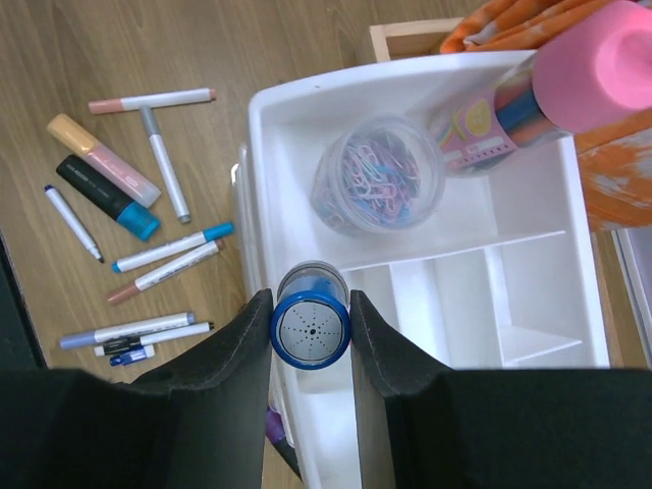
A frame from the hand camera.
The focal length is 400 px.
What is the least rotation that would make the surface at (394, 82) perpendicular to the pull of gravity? 78°
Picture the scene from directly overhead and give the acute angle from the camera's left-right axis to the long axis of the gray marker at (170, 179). 70°
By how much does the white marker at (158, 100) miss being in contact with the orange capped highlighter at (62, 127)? 1.9 cm
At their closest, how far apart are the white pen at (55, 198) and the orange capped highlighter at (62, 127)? 3.8 cm
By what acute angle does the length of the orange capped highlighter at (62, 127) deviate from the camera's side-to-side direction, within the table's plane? 38°
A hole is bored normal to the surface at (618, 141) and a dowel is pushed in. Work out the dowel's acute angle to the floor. 8°
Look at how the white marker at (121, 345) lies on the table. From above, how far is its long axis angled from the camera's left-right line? 12°
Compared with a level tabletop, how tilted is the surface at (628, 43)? 32°
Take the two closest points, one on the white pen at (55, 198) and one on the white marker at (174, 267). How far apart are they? 3.0 cm
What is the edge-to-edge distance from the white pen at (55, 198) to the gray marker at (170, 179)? 8.0 cm
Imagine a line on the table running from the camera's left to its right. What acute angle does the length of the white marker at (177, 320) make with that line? 10°
